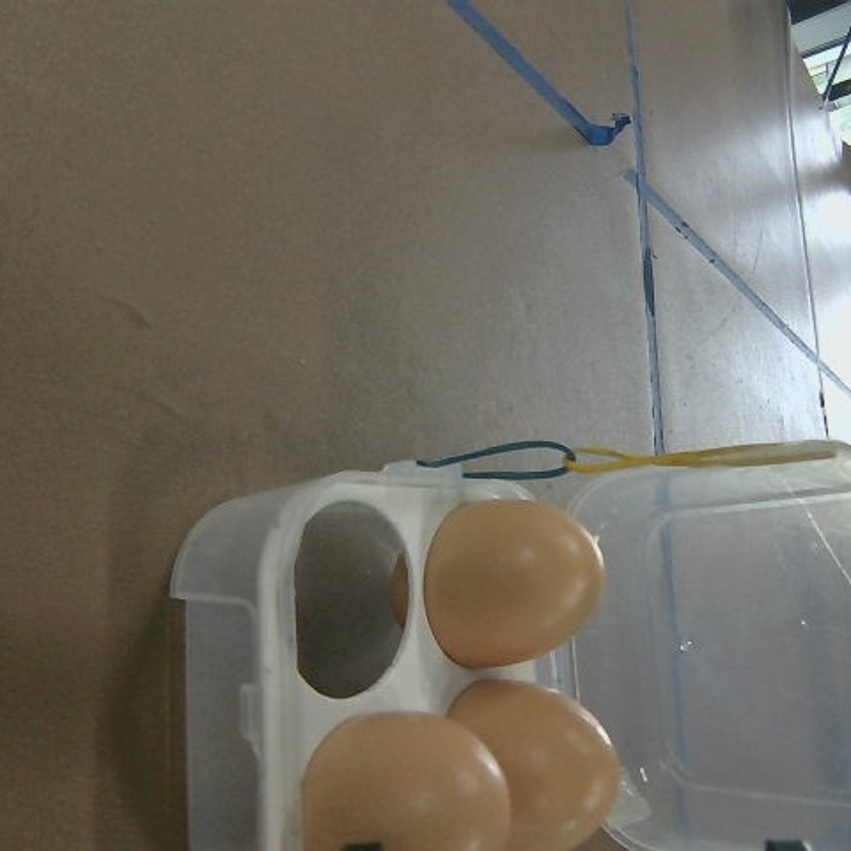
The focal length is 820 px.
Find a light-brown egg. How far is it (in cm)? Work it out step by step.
Pixel: (396, 780)
Edges: (304, 781), (504, 781)
Apparent size = 504 - 304 = 200 px
True size ≈ 3.9 cm
Distance from the camera = focal length · true size / apparent size = 820 · 3.9 / 200 = 16.0 cm
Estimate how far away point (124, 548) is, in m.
0.170
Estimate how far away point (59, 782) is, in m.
0.152
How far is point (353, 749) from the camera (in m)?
0.159
